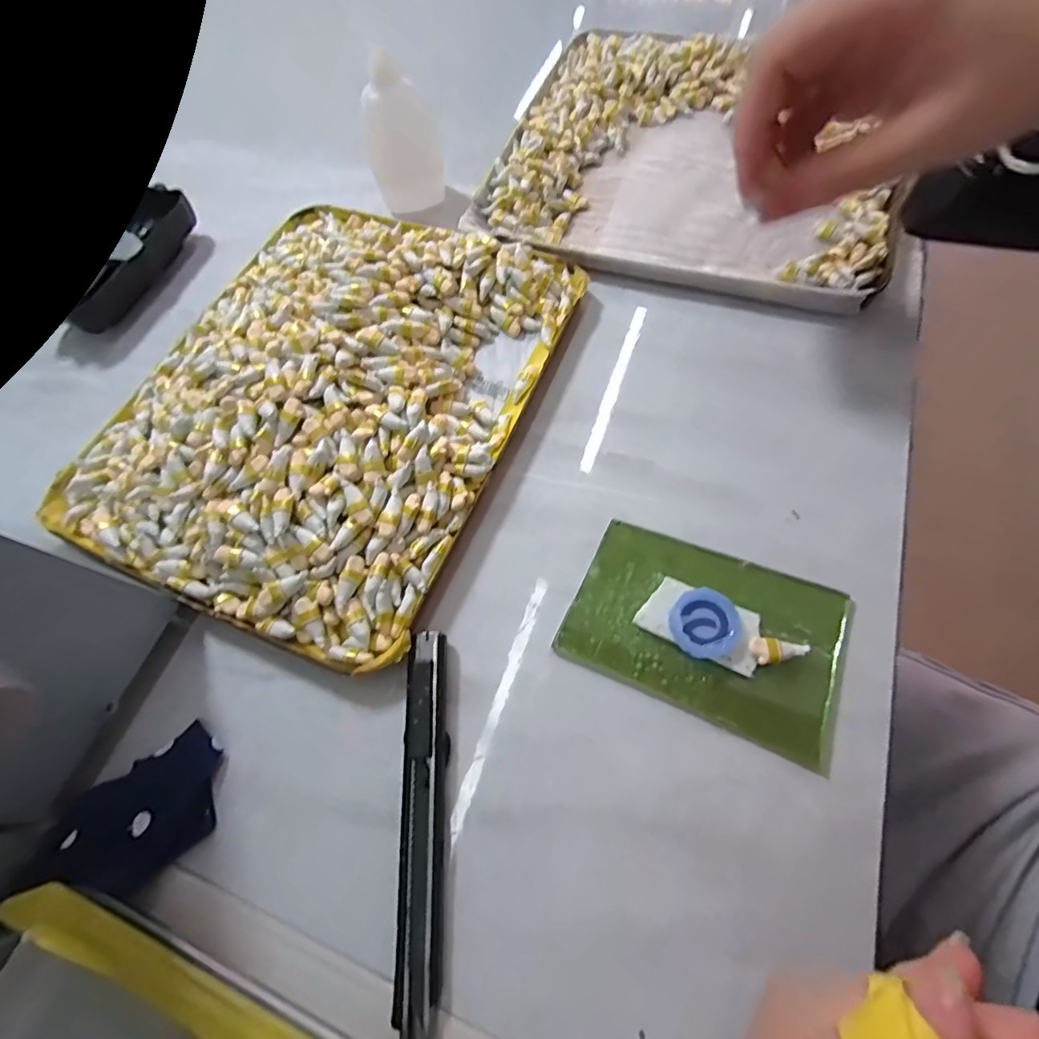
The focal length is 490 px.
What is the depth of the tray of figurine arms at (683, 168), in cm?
31.6
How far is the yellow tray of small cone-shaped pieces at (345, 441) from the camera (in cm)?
24.5
